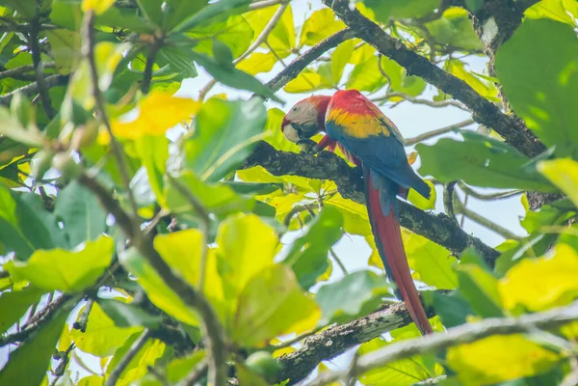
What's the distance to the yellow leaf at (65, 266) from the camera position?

About 168.9 centimetres.

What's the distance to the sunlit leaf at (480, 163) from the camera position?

About 192.2 centimetres.

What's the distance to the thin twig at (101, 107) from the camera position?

About 143.1 centimetres.

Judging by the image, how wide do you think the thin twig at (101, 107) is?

Around 1.2 centimetres across.

